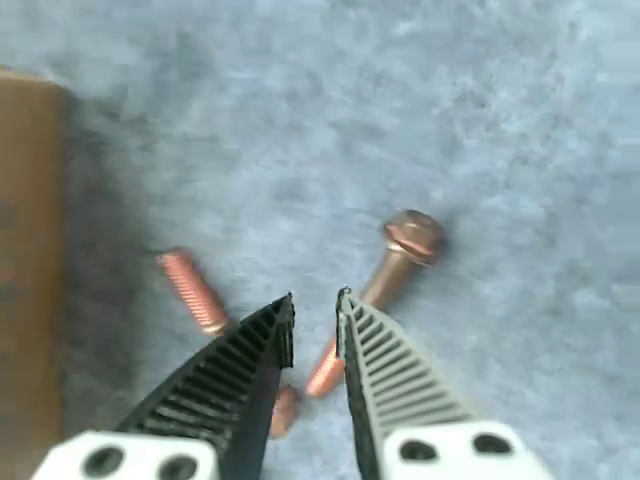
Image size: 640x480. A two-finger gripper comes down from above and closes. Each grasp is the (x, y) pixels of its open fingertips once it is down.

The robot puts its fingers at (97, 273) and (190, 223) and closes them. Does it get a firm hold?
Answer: No

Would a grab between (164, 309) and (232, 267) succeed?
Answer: Yes

